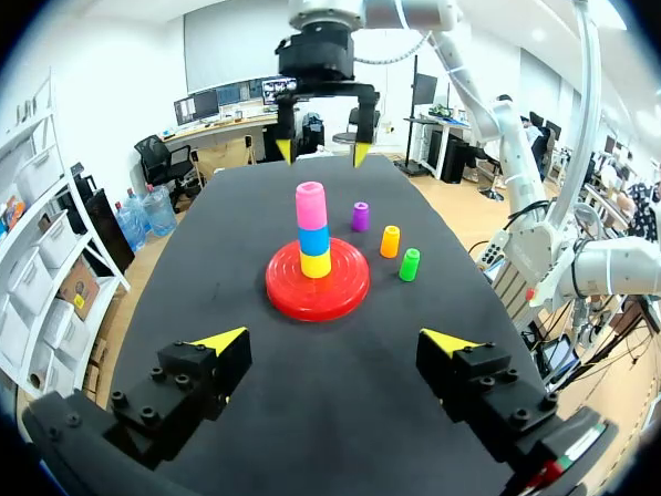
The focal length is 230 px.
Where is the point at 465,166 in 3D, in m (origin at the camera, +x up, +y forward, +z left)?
(1.130, 2.707, -1.870)

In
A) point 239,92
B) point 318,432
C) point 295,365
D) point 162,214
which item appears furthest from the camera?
point 239,92

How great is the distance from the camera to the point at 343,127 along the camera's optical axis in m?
3.210

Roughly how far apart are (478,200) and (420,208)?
7.645ft

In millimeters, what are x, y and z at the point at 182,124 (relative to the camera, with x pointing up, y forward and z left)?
(1786, 2531, 2158)

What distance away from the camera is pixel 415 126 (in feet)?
9.279

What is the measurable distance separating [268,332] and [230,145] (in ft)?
5.843

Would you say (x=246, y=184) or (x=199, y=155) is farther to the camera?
(x=199, y=155)

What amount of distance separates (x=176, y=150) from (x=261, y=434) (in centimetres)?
312.3

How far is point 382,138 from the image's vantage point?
3.302m

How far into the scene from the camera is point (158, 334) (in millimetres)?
289

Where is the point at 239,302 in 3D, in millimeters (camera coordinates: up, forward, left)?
(-89, 351, 147)

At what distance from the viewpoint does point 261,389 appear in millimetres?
245

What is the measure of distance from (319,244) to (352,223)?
0.614ft

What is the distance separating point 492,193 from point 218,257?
3031mm

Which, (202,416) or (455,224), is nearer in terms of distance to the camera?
(202,416)

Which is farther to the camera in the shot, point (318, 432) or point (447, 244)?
point (447, 244)

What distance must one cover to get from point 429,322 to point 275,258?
0.273 meters

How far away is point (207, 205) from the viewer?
615 mm

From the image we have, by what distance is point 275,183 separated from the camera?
703mm

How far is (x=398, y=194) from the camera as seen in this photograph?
2.053 ft

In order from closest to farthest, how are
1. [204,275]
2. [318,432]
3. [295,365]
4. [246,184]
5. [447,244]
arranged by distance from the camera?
[318,432], [295,365], [204,275], [447,244], [246,184]

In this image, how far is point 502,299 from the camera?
0.530 m
